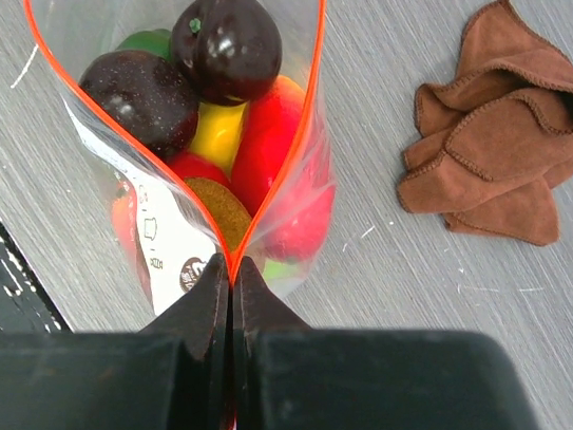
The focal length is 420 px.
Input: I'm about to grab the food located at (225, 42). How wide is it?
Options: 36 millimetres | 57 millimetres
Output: 57 millimetres
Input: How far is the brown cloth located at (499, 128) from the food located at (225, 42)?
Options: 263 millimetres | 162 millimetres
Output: 263 millimetres
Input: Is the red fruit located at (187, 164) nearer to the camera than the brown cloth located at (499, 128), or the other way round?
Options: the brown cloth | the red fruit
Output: the red fruit
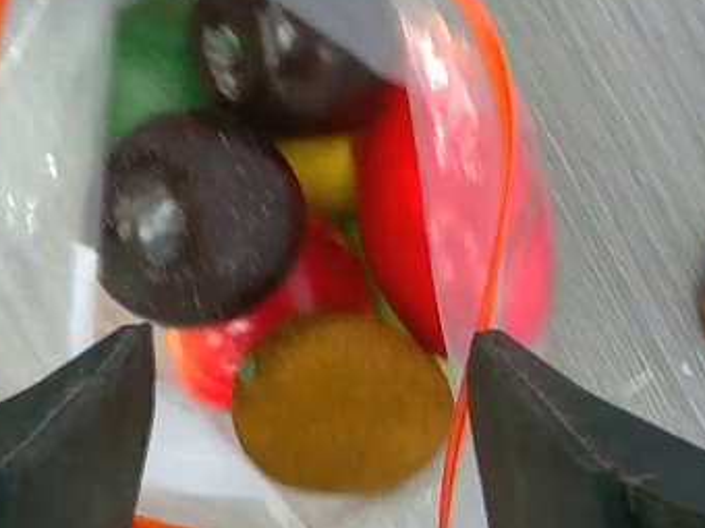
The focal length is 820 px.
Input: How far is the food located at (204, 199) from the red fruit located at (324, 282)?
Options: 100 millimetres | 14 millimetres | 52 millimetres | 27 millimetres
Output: 52 millimetres
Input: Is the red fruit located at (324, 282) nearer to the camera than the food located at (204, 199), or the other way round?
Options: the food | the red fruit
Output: the food
